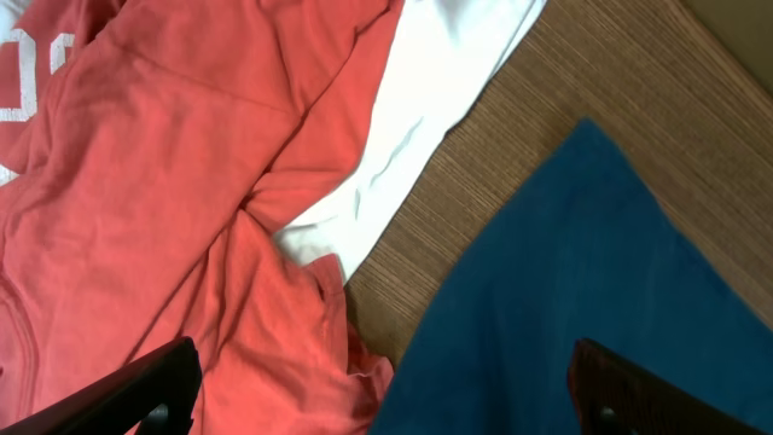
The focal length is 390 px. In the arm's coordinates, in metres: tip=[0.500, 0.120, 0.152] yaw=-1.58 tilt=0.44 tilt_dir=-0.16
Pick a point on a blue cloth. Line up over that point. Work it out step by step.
Blue cloth: at (581, 267)
Going straight down, the gripper lands at: (366, 265)
Error right in the picture: about 0.147 m
Error up in the picture: about -0.001 m
Picture right, in the arm's axes = (cos(yaw), sin(yaw)) = (cos(-1.58), sin(-1.58)) = (-0.009, -1.000)
Picture up, in the arm's axes = (-sin(yaw), cos(yaw)) = (1.000, -0.009)
Move = error right * picture right + error up * picture up = 0.147 * (-0.009, -1.000) + (-0.001) * (1.000, -0.009) = (-0.002, -0.147) m
New position = tip + move = (0.500, 0.120) + (-0.002, -0.147) = (0.498, -0.027) m
Length of the move = sqrt((-0.002)^2 + (-0.147)^2) = 0.147 m
Lined up before the move (within 0.02 m)? 0.147 >= 0.02, so no
